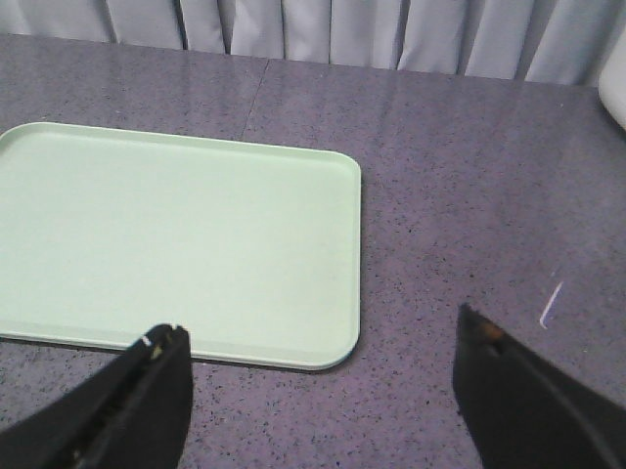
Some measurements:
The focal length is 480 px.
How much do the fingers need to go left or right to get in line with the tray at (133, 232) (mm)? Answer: 160 mm left.
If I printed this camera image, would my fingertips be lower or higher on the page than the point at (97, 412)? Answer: Higher.
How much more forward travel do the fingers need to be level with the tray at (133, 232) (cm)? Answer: 29.5 cm.
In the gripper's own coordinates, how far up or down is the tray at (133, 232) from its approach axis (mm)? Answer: 85 mm down.
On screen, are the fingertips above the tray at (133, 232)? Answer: No.
